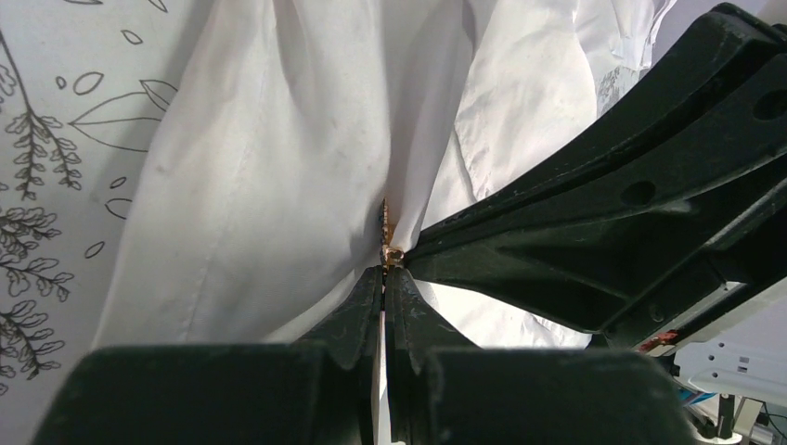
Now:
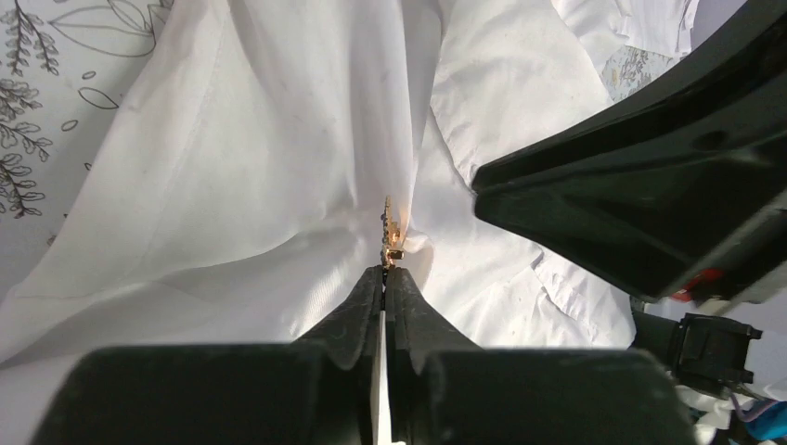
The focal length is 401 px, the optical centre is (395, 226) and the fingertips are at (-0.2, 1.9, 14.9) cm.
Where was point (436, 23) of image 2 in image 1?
[469, 45]
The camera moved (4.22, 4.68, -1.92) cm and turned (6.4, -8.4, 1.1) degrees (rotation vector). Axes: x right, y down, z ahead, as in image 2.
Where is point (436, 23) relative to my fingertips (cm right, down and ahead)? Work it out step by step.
In image 1: (469, 45)
Lens distortion: small
Without the rotation = (469, 45) rotated by (-6.4, 8.4, -1.1) degrees = (524, 89)
Disparity in x = 524 − 436 = 88 px
Pixels from centre = 524 − 395 = 129 px
Depth = (focal length × move right − pixels from centre × move ahead) ÷ disparity = (401 × 4.22 − 129 × (-1.92)) ÷ 88 = (1692.22 − (-247.68)) ÷ 88 = 1939.9 ÷ 88 = 22.0 cm
Right of the camera ≈ 2.3 cm
Down from the camera ≈ -11.3 cm
Offset = (right, down, depth) − fingertips = (2.3, -11.3, 22.0) − (-0.2, 1.9, 14.9) = (2.5, -13.2, 7.1) cm
If I closed now, would that point be between the fingertips? no
